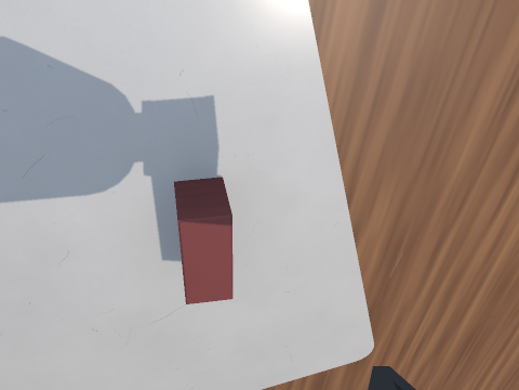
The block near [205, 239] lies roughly 6.5 centimeters from the fingertips.
